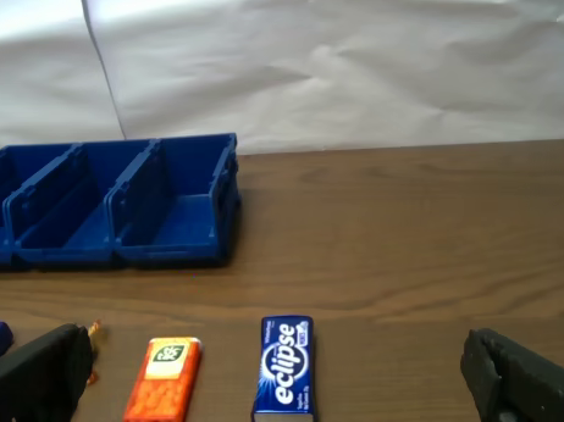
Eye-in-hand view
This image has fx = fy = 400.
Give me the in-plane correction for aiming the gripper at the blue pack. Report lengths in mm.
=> 1 right / 136 down
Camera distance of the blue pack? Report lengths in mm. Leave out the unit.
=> 253
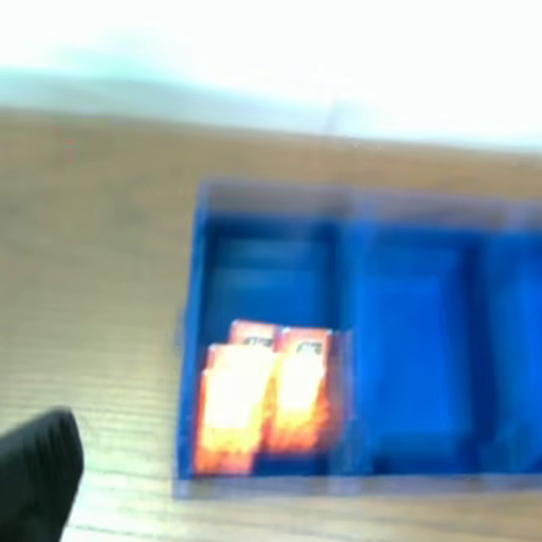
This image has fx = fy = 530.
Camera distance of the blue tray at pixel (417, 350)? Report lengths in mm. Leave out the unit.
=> 420
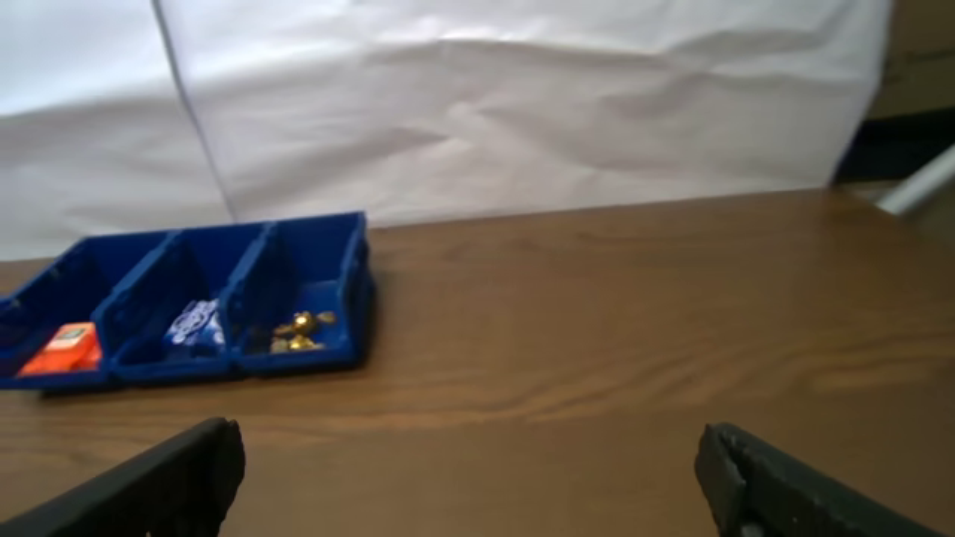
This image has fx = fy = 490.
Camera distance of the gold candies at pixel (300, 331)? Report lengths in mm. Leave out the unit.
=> 456
